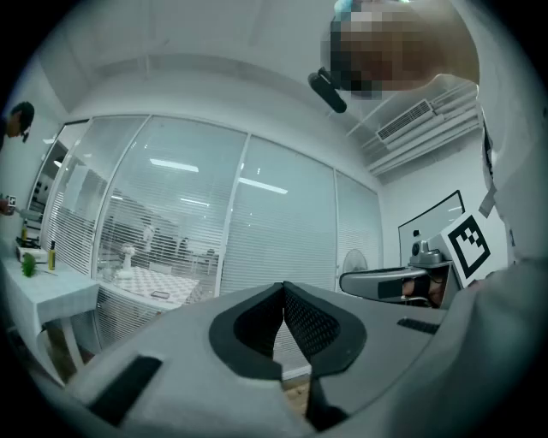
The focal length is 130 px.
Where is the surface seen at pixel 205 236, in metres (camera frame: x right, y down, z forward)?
(-0.510, 0.134, 0.833)

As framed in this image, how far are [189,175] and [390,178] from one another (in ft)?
9.743

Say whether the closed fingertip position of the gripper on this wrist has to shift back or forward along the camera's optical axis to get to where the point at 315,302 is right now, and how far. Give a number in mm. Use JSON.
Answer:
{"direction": "back", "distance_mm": 38}

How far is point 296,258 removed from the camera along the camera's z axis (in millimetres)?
1066

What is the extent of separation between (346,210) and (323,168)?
582mm

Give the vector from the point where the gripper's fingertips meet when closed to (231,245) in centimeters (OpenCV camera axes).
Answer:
(-34.7, 15.3, 78.2)

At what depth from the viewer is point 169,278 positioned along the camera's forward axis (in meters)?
0.670

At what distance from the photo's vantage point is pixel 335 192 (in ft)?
4.667

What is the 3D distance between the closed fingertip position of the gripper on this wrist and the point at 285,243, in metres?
0.963

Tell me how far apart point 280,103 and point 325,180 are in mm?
1254

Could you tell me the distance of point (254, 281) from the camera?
89.6 centimetres

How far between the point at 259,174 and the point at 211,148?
488mm

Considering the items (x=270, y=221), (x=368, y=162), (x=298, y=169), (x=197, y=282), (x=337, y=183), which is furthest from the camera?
(x=368, y=162)

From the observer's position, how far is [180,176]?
82.2 cm

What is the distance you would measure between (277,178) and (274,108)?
1.040m

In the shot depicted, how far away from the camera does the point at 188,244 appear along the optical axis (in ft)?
2.538

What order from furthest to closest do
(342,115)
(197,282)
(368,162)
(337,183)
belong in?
(368,162) > (342,115) > (337,183) > (197,282)

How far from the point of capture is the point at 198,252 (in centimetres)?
78.9

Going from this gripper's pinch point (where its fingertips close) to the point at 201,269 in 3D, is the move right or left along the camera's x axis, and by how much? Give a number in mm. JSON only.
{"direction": "left", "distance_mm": 534}

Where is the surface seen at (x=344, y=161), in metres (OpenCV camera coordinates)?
(0.946, -0.809, 1.645)

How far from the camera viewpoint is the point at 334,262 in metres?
1.208

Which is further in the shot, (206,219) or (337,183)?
(337,183)

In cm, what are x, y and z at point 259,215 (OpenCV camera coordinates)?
(-14.9, -2.0, 102.5)

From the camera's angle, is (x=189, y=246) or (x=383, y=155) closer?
(x=189, y=246)

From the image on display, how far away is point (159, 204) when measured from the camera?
0.729m

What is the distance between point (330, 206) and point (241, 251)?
1.017m

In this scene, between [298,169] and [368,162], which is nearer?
[298,169]
